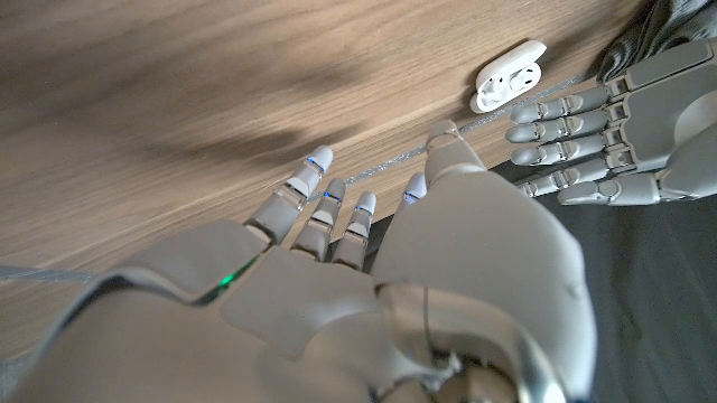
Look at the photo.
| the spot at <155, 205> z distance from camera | 19.5 cm |
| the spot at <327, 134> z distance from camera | 21.2 cm |
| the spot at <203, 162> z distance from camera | 17.8 cm |
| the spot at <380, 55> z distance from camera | 16.2 cm |
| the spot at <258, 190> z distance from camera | 24.2 cm |
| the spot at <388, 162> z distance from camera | 31.2 cm |
